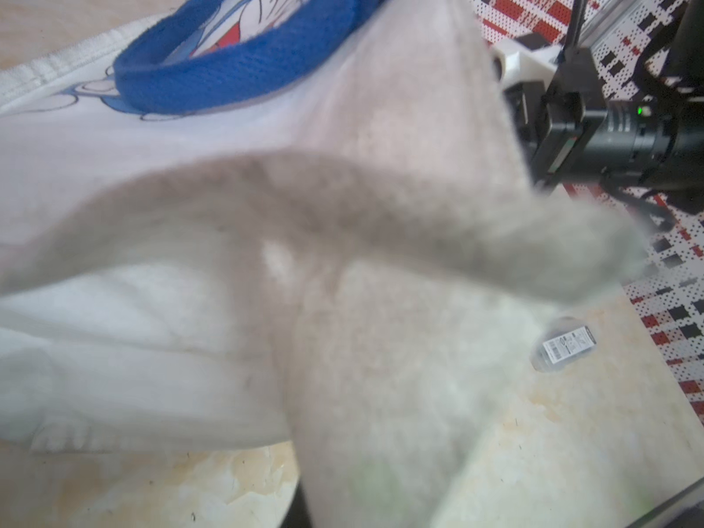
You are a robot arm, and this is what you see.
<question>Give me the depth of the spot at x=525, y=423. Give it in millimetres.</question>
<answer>339 millimetres.</answer>
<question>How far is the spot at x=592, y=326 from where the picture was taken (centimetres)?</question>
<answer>47.5 centimetres.</answer>
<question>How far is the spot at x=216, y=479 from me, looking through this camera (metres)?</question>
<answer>0.202 metres.</answer>
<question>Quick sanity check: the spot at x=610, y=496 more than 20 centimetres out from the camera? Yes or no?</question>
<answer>Yes.</answer>
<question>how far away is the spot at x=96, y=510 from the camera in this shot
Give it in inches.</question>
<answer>6.7 inches.</answer>
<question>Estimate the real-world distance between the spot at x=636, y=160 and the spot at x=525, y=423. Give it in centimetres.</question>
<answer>26.4 centimetres.</answer>
